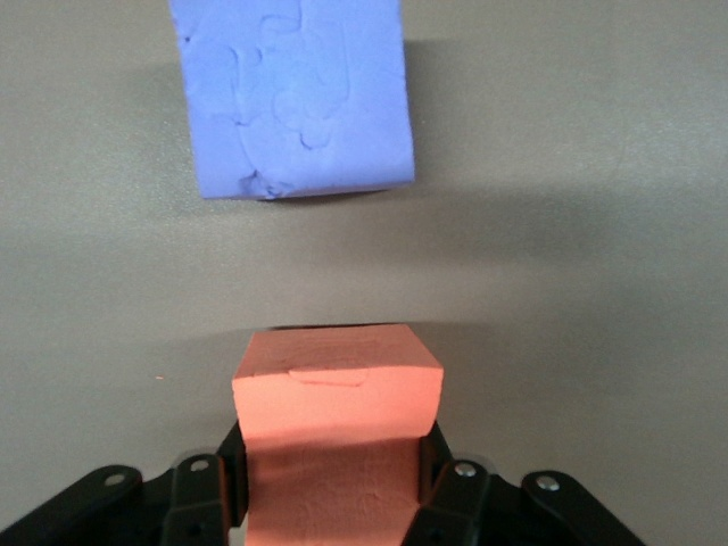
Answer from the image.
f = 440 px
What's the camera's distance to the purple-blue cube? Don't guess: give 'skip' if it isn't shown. Roughly 0.119 metres.
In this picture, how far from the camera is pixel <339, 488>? It's 0.139 metres away.
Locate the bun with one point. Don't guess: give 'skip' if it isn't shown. skip
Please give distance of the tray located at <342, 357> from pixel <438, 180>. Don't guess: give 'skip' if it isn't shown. skip
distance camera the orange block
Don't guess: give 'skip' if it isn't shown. I'd say 0.131 metres.
